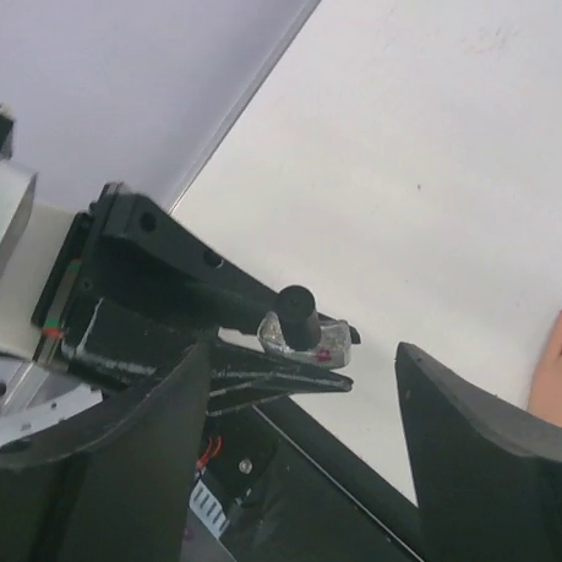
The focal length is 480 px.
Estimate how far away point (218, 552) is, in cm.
50.2
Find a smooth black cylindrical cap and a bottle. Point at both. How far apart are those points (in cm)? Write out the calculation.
Smooth black cylindrical cap: at (295, 304), depth: about 17.4 cm
Bottle: at (293, 332), depth: about 18.3 cm
Difference in the image plane: about 1.1 cm
Depth difference = 18.3 - 17.4 = 0.9 cm
Total distance = sqrt(difference in the image plane^2 + depth difference^2) = sqrt(1.1^2 + 0.9^2) = 1.4 cm
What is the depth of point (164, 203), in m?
0.725
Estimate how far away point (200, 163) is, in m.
0.693
